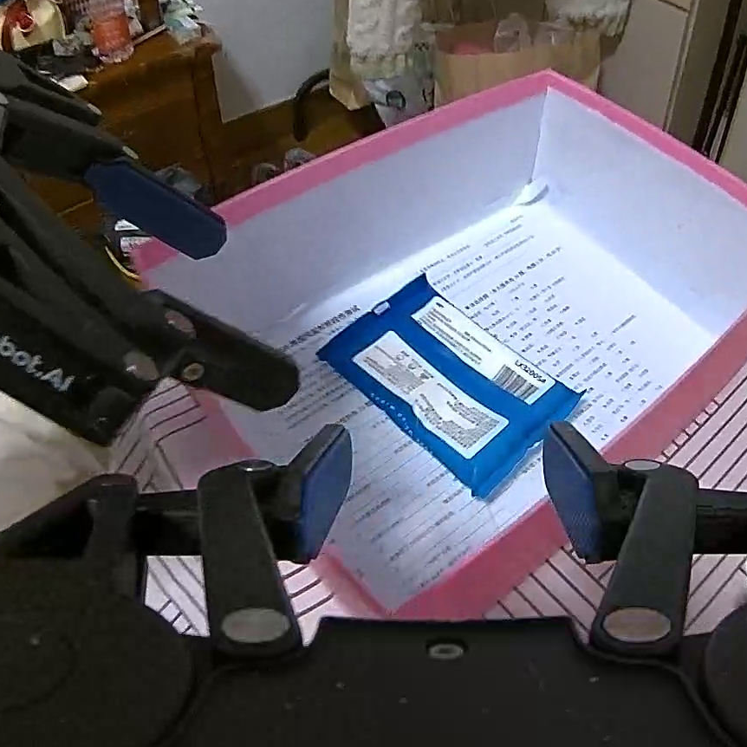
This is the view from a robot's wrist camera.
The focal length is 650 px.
Question: Planning a pinch grasp on the blue-and-white pack: how wide is it? (Unit: inches) Round it.
Answer: 3in

Question: Which is farther from the spot the photo was taken from, the blue-and-white pack or the pink box at (600, 246)?
Answer: the pink box

Question: The blue-and-white pack at (456, 391) is how far from the pink box at (600, 246)? (Unit: inches) Round it.
Answer: 7in

